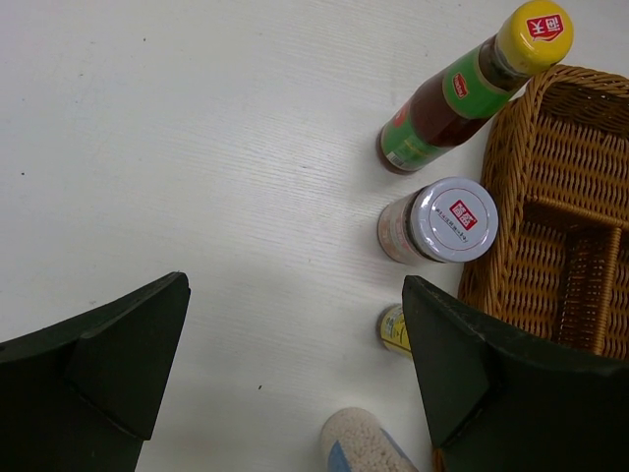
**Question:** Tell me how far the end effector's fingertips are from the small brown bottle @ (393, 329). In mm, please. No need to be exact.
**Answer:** Distance from the claw tips to the small brown bottle @ (393, 329) is estimated at 188 mm.

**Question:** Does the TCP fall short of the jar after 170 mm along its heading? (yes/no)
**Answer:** No.

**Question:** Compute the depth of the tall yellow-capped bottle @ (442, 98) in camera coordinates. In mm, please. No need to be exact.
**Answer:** From the viewpoint of this photo, the tall yellow-capped bottle @ (442, 98) is 247 mm away.

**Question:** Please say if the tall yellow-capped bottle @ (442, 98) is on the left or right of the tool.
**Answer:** Relative to the end effector, the tall yellow-capped bottle @ (442, 98) falls on the right.

